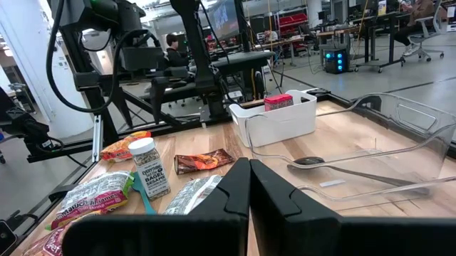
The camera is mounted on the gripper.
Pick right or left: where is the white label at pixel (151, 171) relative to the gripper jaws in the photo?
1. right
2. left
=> 2
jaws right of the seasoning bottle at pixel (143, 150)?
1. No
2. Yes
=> 2
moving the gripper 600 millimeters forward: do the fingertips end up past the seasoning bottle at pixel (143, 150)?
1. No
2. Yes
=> 2
